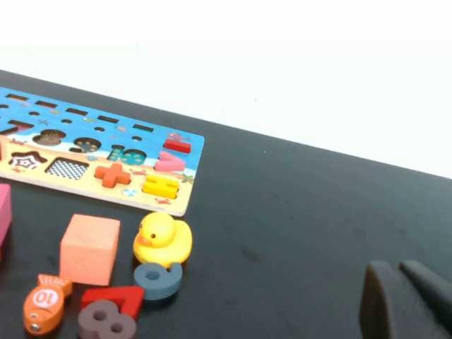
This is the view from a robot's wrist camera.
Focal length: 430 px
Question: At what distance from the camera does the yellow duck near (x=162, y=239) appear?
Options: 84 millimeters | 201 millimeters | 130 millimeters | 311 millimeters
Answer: 311 millimeters

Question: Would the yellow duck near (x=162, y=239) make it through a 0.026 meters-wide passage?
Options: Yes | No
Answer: No

